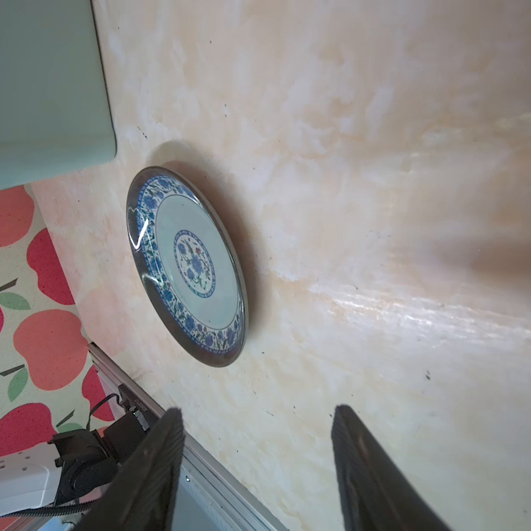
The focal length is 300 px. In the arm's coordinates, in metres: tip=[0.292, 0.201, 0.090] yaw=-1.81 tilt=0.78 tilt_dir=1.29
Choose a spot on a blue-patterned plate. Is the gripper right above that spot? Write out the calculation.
Blue-patterned plate: pixel (182, 249)
Going straight down, the gripper lands at: (363, 312)
Error right in the picture ≈ -0.152 m
Error up in the picture ≈ -0.015 m (as if seen from straight overhead; perspective puts the point's pixel above the landing spot)
Picture right, in the arm's axes = (cos(yaw), sin(yaw)) = (cos(-1.81), sin(-1.81)) = (-0.237, -0.972)
Picture up, in the arm's axes = (-sin(yaw), cos(yaw)) = (0.972, -0.237)
Move = error right · picture right + error up · picture up = -0.152 · (-0.237, -0.972) + (-0.015) · (0.972, -0.237) = (0.021, 0.151) m
Target = tip + move = (0.292, 0.201) + (0.021, 0.151) = (0.313, 0.352) m
Distance to move = √(0.021² + 0.151²) = 0.152 m
Lined up (within 0.02 m)? 0.152 ≥ 0.02, so no
